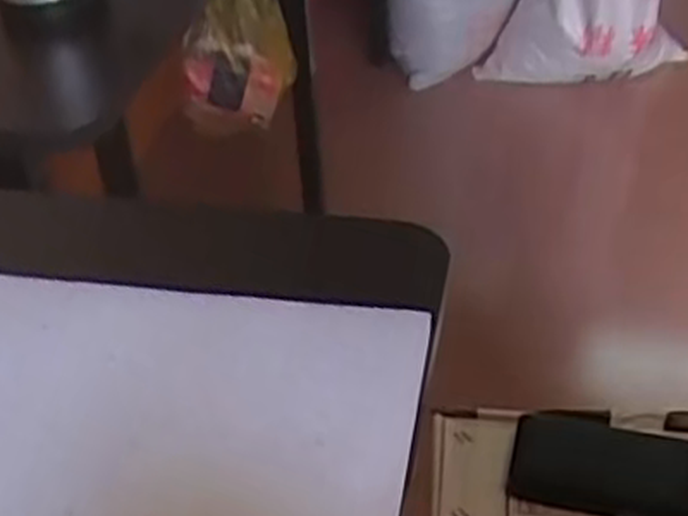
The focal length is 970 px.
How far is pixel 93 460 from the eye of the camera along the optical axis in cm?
38.3

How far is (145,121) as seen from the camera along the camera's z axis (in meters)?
1.36

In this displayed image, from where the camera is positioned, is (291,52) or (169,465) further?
(291,52)

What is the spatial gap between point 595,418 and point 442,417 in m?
0.12

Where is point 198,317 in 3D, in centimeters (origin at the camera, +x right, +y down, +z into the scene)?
(-6.7, 2.7, 44.5)

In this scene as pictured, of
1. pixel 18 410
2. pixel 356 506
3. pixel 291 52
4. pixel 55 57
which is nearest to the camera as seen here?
pixel 356 506

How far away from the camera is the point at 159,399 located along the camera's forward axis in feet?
1.32

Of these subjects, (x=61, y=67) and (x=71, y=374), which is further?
(x=61, y=67)

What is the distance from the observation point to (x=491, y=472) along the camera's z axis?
0.77 meters

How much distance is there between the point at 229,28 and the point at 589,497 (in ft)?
2.53

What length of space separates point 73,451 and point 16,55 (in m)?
0.46

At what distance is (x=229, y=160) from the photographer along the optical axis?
54.33 inches

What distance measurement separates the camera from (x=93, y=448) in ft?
1.27

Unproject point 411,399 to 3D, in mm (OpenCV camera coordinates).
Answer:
(29, 60, 415)

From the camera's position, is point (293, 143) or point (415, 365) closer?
point (415, 365)

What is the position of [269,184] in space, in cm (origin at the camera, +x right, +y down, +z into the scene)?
(-10.9, -10.6, 141.3)

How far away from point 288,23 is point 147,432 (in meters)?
0.92

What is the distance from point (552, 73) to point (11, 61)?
1.53m

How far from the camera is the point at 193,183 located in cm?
142.9

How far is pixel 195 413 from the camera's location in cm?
39.6

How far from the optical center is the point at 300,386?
1.339 ft

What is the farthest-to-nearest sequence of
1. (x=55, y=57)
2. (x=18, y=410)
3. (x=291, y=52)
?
(x=291, y=52) > (x=55, y=57) > (x=18, y=410)

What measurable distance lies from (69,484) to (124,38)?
52.5 centimetres
